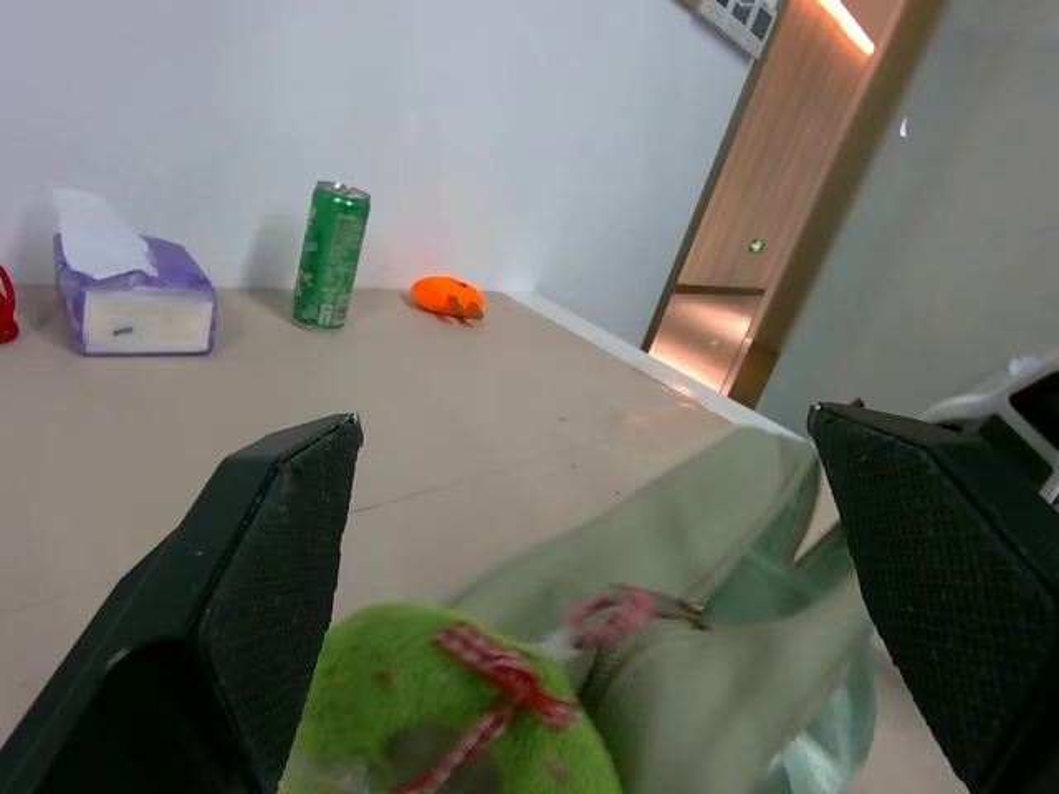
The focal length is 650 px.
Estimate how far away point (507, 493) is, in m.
0.484
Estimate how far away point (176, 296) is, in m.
0.498
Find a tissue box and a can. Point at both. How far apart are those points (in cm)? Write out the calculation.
Tissue box: at (134, 313), depth ≈ 48.3 cm
Can: at (340, 207), depth ≈ 60.6 cm
Difference across the image ≈ 16.6 cm
Depth difference = 60.6 - 48.3 = 12.3 cm
Total distance = sqrt(difference across the image^2 + depth difference^2) = sqrt(16.6^2 + 12.3^2) = 20.7 cm
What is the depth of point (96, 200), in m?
0.512
